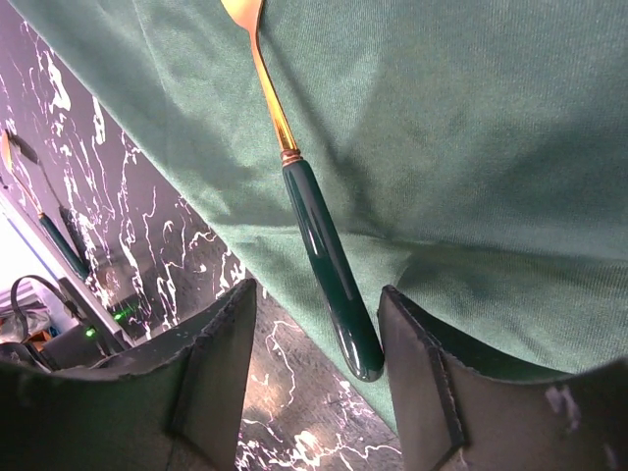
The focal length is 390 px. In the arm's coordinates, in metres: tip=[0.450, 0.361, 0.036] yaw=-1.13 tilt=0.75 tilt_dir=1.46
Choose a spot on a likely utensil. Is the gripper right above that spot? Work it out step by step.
Likely utensil: at (354, 328)
Spot straight below the gripper: (342, 267)
Error right in the picture ≈ 0.024 m
Error up in the picture ≈ -0.001 m
Picture right, in the arm's axes = (cos(yaw), sin(yaw)) = (cos(-1.13), sin(-1.13)) = (0.427, -0.904)
Picture up, in the arm's axes = (-sin(yaw), cos(yaw)) = (0.904, 0.427)
Move = error right × picture right + error up × picture up = 0.024 × (0.427, -0.904) + (-0.001) × (0.904, 0.427) = (0.009, -0.022) m
New position = tip + move = (0.450, 0.361) + (0.009, -0.022) = (0.459, 0.339) m
Length of the move = √(0.009² + (-0.022)²) = 0.024 m
Lined up (within 0.02 m)? 0.024 ≥ 0.02, so no
